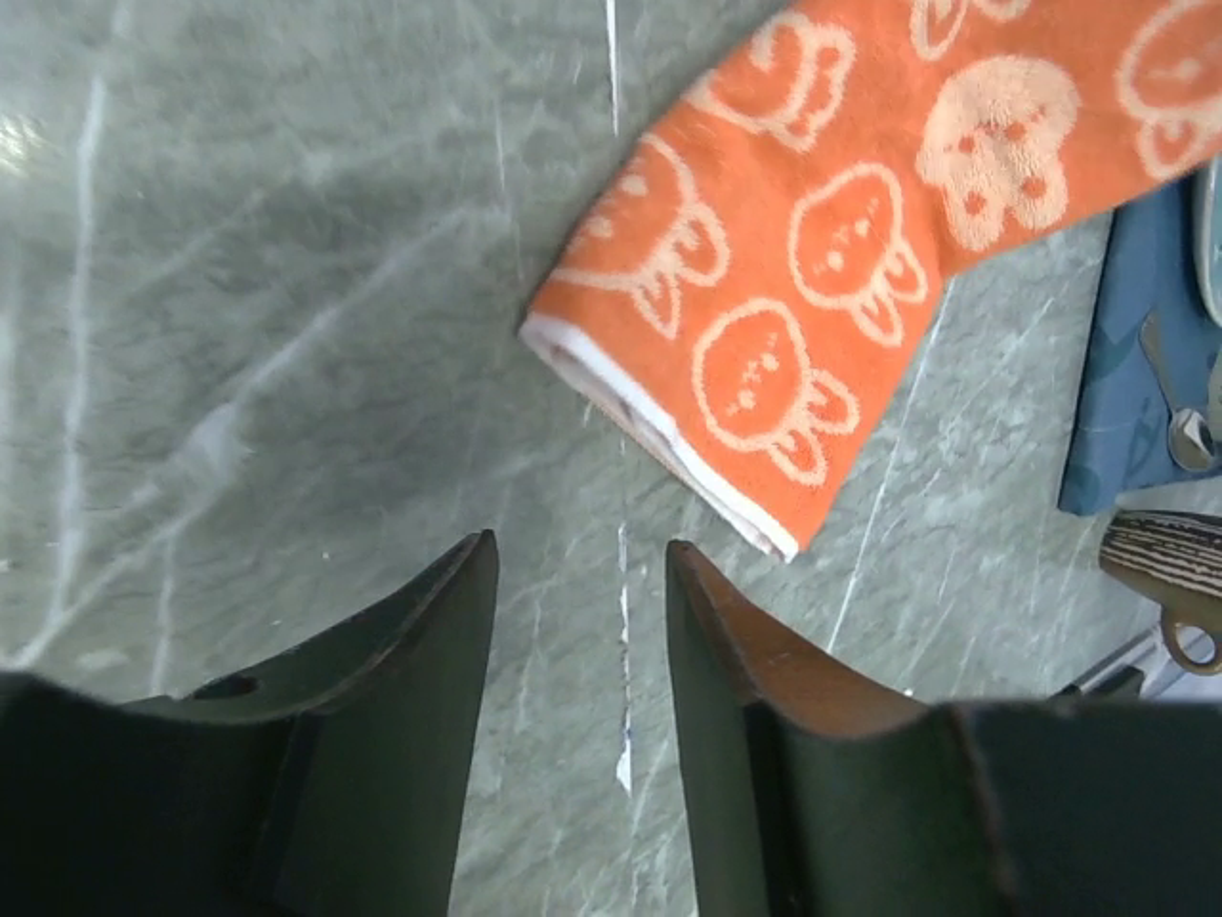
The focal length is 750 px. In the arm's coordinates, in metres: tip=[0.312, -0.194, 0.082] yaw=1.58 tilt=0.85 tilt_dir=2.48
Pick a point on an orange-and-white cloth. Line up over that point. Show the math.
Orange-and-white cloth: pixel (739, 300)
Where the gripper would land: (441, 475)
Error right in the image ≈ 0.086 m
Error up in the image ≈ 0.046 m
Image right, in the arm's axes = (cos(yaw), sin(yaw)) = (cos(1.58), sin(1.58)) = (-0.009, 1.000)
Image up, in the arm's axes = (-sin(yaw), cos(yaw)) = (-1.000, -0.009)
Move = error right * image right + error up * image up = 0.086 * (-0.009, 1.000) + 0.046 * (-1.000, -0.009) = (-0.047, 0.086) m
New position = tip + move = (0.312, -0.194) + (-0.047, 0.086) = (0.265, -0.108) m
Distance to move = sqrt((-0.047)^2 + 0.086^2) = 0.098 m
Lined up before moving (within 0.02 m)? 0.098 >= 0.02, so no
